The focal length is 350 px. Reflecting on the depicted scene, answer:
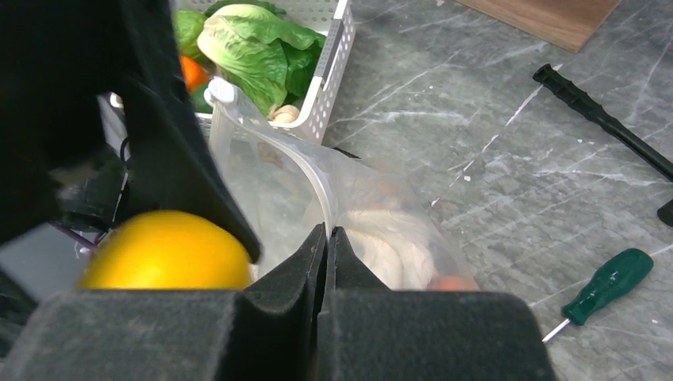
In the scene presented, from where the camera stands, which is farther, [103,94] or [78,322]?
[103,94]

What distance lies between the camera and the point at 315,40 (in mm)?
417

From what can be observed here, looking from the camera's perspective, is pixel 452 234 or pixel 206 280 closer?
pixel 206 280

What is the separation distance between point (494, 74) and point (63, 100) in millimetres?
419

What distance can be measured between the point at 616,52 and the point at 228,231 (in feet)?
1.505

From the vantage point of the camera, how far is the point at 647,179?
33.3 centimetres

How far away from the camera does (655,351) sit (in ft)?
0.950

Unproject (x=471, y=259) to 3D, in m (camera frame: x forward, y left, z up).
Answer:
(0.351, -0.131, -0.073)

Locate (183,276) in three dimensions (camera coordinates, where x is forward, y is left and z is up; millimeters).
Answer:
(119, 55, -30)

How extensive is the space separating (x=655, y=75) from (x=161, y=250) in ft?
1.598

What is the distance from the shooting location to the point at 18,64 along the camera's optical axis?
0.348 ft

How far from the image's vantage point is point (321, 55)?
15.11 inches

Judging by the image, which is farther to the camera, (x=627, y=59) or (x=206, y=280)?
(x=627, y=59)

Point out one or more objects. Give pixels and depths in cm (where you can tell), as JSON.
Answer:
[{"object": "white basket", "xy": [333, 55], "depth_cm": 39.8}, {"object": "bag", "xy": [382, 223]}, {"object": "green-handled screwdriver", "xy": [606, 286], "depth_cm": 29.7}]

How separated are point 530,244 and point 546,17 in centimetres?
27.5

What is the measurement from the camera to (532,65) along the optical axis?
403 millimetres

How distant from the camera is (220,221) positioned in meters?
0.148

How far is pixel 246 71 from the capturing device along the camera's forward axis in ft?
1.399
